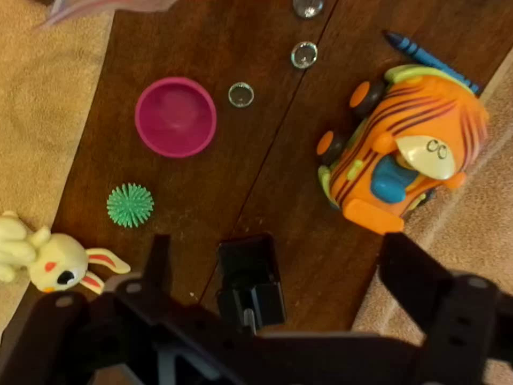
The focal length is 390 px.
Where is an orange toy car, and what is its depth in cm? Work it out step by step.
Position in the image: (405, 149)
Edges: (349, 219), (451, 77)
Size in the image = √((451 − 349)² + (219 − 77)²) = 175 px
Real size ≈ 11.6 cm
Distance from the camera = focal length × real size / size in the image = 390 × 11.6 / 175 = 25.9 cm
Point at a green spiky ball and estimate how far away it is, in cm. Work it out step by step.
Position in the image: (130, 206)
Edges: (106, 205), (154, 205)
Size in the image = 154 − 106 = 48 px
Real size ≈ 4.1 cm
Distance from the camera = focal length × real size / size in the image = 390 × 4.1 / 48 = 33.3 cm
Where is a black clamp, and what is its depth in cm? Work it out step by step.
Position in the image: (249, 284)
Edges: (220, 289), (279, 279)
Size in the image = √((279 − 220)² + (289 − 279)²) = 60 px
Real size ≈ 5.2 cm
Distance from the camera = focal length × real size / size in the image = 390 × 5.2 / 60 = 33.8 cm
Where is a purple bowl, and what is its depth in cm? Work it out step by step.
Position in the image: (175, 117)
Edges: (134, 117), (216, 117)
Size in the image = 216 − 134 = 82 px
Real size ≈ 6.0 cm
Distance from the camera = focal length × real size / size in the image = 390 × 6.0 / 82 = 28.5 cm
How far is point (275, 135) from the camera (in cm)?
32.4
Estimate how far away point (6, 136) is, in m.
0.325
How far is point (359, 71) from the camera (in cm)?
29.5
